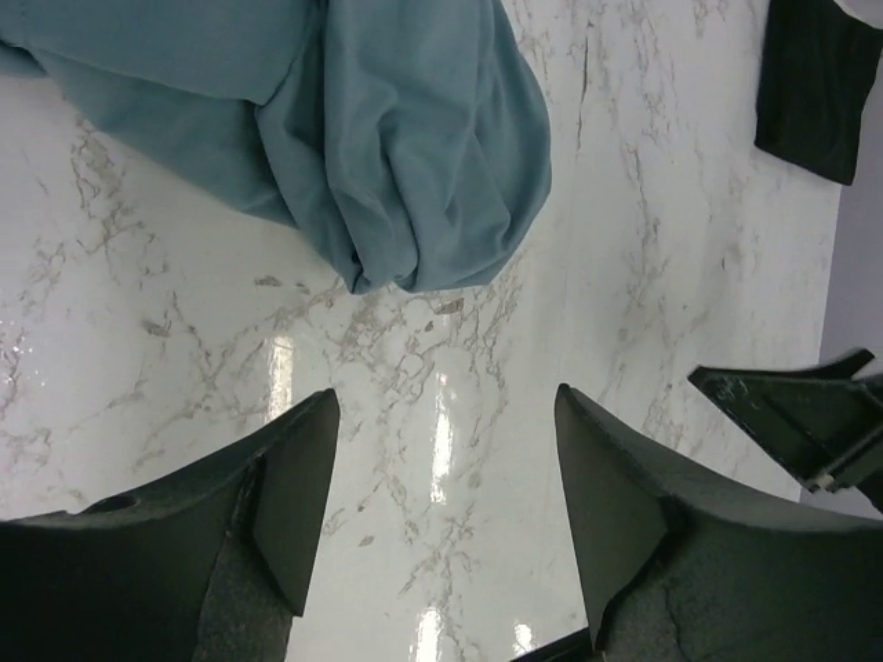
Measured along the approach axis, the fingertips are short of the cloth located at (378, 124) by 8 inches.
